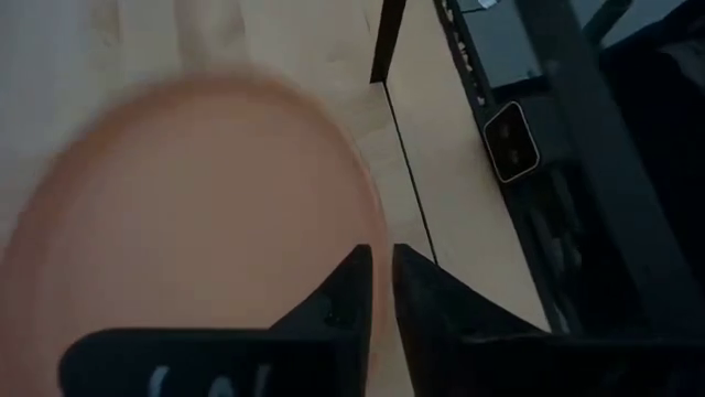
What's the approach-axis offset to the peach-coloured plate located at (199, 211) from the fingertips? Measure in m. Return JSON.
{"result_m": 0.085}
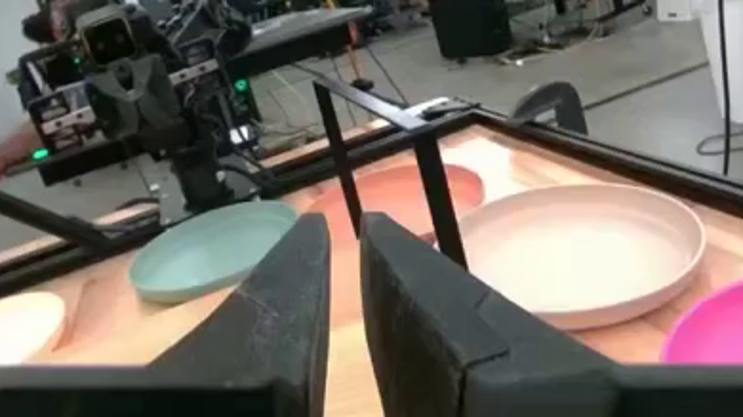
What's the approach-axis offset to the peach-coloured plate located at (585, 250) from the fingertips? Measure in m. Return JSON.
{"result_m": 0.295}
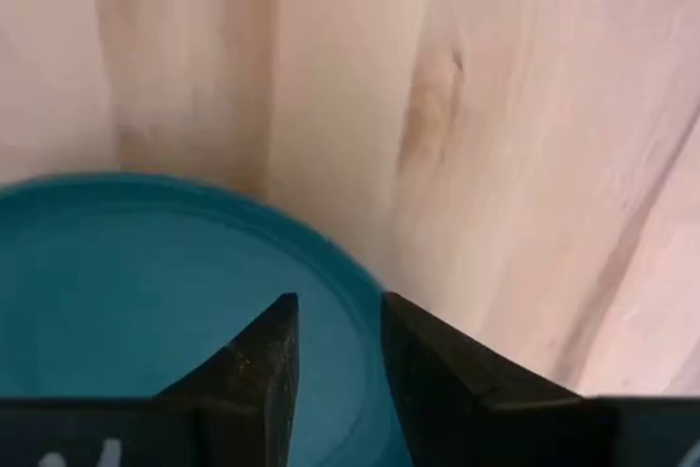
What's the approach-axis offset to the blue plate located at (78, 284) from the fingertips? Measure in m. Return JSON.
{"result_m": 0.034}
